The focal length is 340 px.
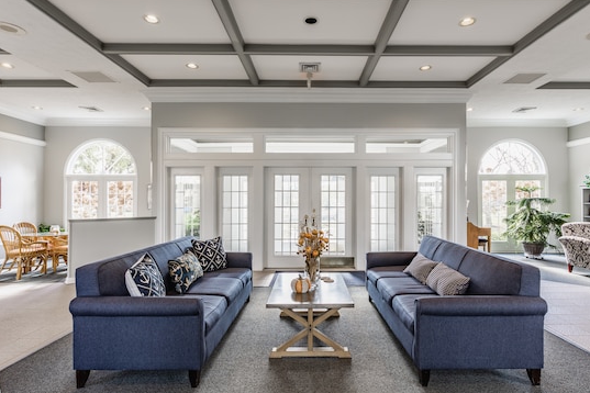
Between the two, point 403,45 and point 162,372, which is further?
point 403,45

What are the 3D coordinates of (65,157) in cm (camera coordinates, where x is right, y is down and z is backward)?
(-527, -90, -817)

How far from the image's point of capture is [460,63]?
458 centimetres

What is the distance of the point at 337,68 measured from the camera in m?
4.93

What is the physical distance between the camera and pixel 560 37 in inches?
144

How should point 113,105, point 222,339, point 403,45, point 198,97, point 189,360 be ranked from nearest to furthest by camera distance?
1. point 189,360
2. point 222,339
3. point 403,45
4. point 198,97
5. point 113,105

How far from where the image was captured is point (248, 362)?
9.05 ft

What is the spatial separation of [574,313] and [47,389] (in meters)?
5.12

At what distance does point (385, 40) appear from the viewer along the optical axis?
3865 mm

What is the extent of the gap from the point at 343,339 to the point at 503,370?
132cm

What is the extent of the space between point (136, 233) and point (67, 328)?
7.79 feet

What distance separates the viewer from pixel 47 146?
26.8ft

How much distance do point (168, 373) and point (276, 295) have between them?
3.28 feet

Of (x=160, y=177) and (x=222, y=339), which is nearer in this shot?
(x=222, y=339)

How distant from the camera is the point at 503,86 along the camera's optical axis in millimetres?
5300

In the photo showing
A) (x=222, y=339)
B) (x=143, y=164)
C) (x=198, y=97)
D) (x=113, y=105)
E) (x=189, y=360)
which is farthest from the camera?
(x=143, y=164)

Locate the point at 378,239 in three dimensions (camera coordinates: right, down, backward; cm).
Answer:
(153, 79, -606)

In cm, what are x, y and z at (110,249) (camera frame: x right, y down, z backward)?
(-303, 88, -579)

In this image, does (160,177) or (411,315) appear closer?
(411,315)

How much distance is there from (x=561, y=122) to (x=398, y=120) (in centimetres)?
488

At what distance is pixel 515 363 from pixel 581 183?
7014mm

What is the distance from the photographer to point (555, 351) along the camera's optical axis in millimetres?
2819

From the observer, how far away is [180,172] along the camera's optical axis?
6.12m
